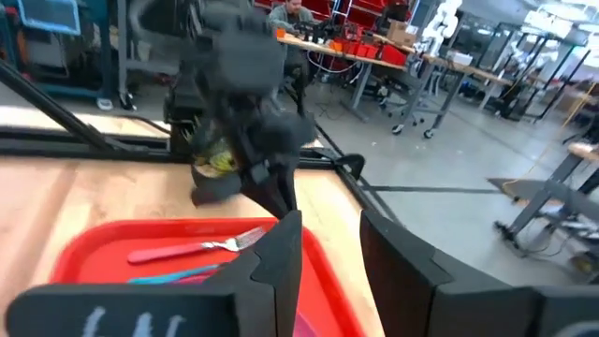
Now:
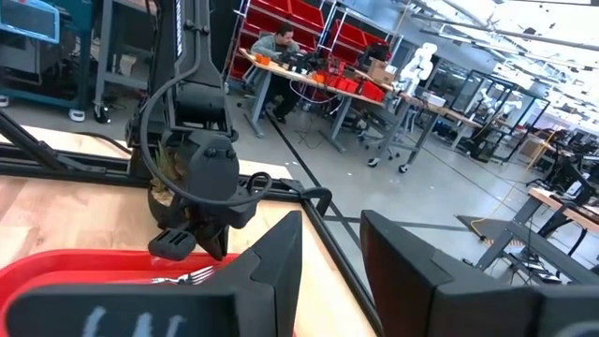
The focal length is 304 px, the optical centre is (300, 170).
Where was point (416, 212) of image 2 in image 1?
[445, 177]
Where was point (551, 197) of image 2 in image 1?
[593, 152]
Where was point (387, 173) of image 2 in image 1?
[412, 140]
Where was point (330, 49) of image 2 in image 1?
[346, 14]
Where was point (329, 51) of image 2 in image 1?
[345, 17]
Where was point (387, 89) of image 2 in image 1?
[409, 51]
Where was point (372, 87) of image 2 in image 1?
[393, 51]
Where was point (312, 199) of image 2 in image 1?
[345, 166]
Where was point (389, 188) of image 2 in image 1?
[416, 155]
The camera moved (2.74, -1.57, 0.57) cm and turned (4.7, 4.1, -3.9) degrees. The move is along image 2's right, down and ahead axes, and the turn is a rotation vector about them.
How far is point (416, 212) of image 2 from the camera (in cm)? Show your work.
Same point in image 1: (445, 177)
Lens distortion: small
Corrected for the turn = (445, 177) rotated by (-4.7, -4.1, 3.9) degrees = (418, 210)
Shift in x = 418 - 416 = 2 px, too small to triangulate
Depth by eye ~ 319.1 cm
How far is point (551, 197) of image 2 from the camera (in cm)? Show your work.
Same point in image 1: (593, 152)
Lens distortion: small
Corrected for the turn = (593, 152) rotated by (-4.7, -4.1, 3.9) degrees = (554, 195)
Shift in x = 554 - 551 = 3 px, too small to triangulate
Depth by eye ~ 225.3 cm
